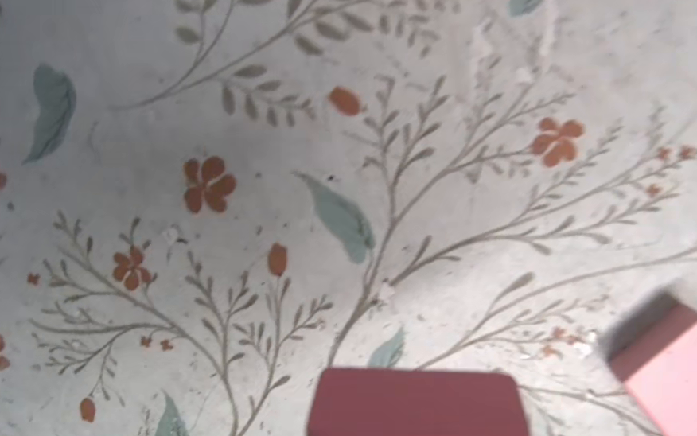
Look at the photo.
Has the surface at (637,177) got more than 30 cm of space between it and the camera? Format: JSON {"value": false}
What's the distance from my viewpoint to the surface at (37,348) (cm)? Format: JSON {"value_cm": 18.6}
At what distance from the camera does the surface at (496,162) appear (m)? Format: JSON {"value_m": 0.158}
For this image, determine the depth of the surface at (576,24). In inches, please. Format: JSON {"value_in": 5.9}
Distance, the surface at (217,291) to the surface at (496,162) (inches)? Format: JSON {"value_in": 3.7}
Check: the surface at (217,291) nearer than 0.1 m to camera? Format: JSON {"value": false}
